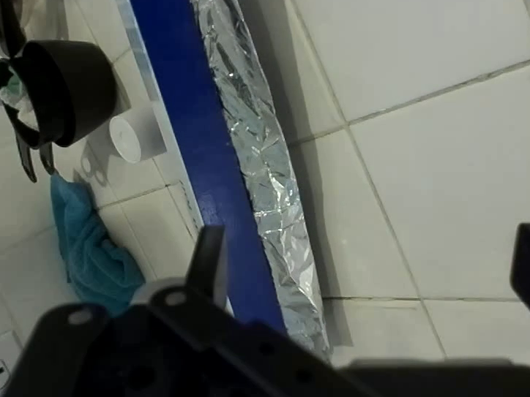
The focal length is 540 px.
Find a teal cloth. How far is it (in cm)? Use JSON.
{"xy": [104, 275], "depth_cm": 60.1}
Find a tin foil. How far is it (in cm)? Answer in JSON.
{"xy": [254, 126], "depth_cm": 31.4}
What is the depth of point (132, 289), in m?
0.605
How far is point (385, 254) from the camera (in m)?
0.325
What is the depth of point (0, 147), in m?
0.648
